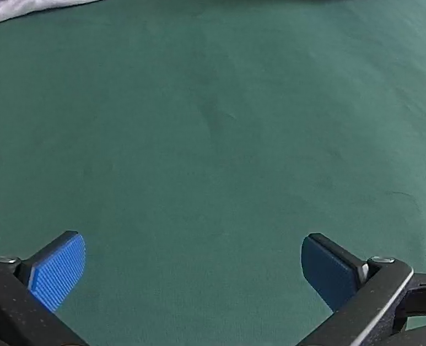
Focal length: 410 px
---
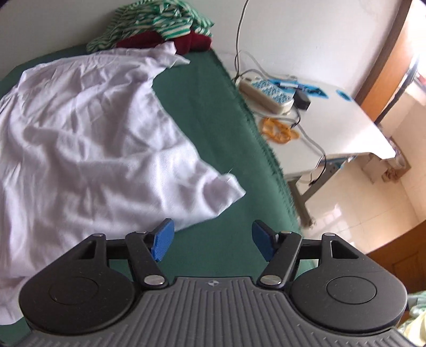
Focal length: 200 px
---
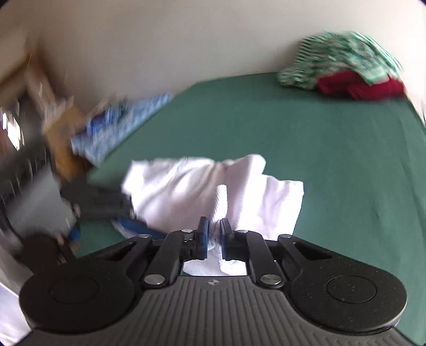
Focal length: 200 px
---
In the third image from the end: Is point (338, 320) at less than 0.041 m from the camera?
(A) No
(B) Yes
A
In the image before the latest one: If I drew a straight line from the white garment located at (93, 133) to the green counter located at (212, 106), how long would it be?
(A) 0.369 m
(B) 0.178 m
B
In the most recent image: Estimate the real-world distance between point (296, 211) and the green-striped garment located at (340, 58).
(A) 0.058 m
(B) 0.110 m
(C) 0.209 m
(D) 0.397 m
D
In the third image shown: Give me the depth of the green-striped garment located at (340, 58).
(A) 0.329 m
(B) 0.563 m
A
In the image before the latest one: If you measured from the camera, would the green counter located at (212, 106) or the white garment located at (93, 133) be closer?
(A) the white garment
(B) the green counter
A
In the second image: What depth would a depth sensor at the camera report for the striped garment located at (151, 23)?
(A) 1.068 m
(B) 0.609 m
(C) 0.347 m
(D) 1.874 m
C
